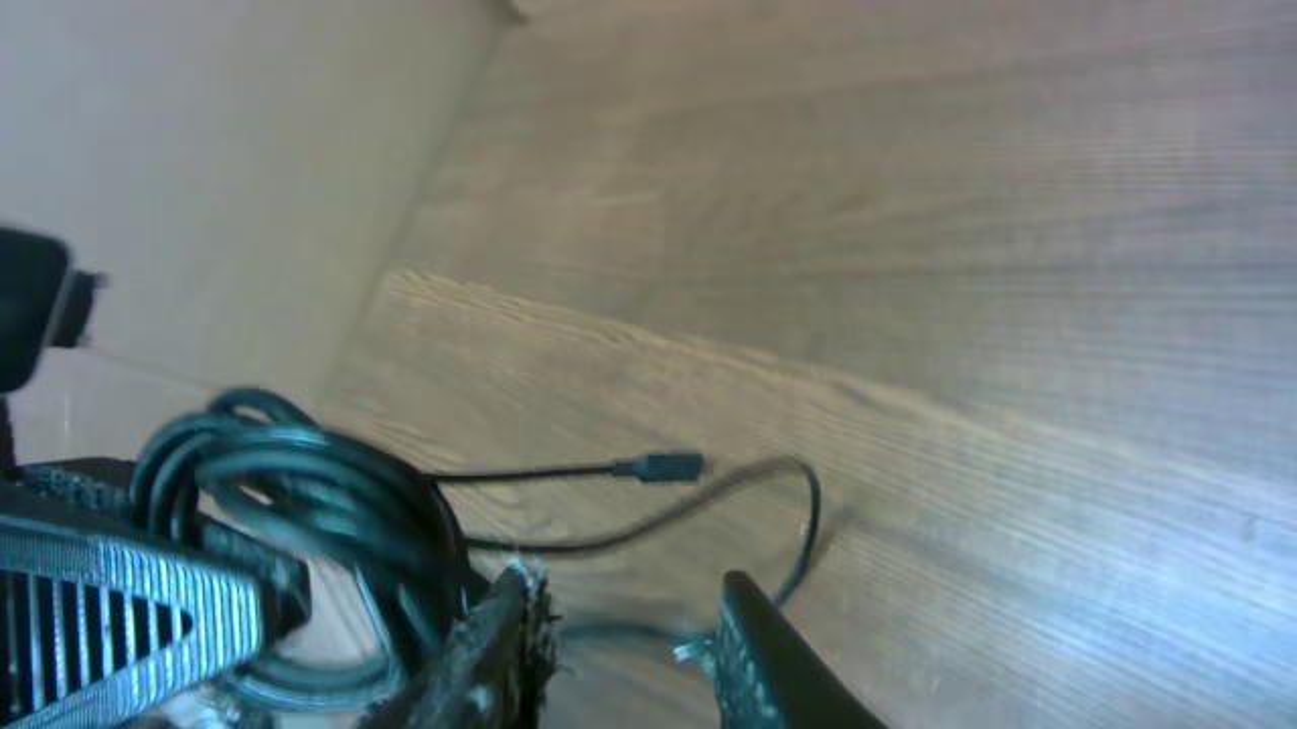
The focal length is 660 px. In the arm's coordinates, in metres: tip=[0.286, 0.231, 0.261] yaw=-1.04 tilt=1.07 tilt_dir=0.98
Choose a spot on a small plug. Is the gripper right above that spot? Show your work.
Small plug: pixel (659, 466)
Spot straight below the gripper: (1027, 672)
Error right in the picture: about -0.200 m
Error up in the picture: about 0.134 m
Picture right, in the arm's axes = (cos(yaw), sin(yaw)) = (cos(-1.04), sin(-1.04)) = (0.506, -0.862)
Picture up, in the arm's axes = (-sin(yaw), cos(yaw)) = (0.862, 0.506)
Move = error right * picture right + error up * picture up = -0.200 * (0.506, -0.862) + 0.134 * (0.862, 0.506) = (0.014, 0.240) m
Goal = tip + move = (0.286, 0.231) + (0.014, 0.240) = (0.300, 0.471) m
Distance to move = sqrt(0.014^2 + 0.240^2) = 0.240 m
Lined up (within 0.02 m)? 0.240 >= 0.02, so no
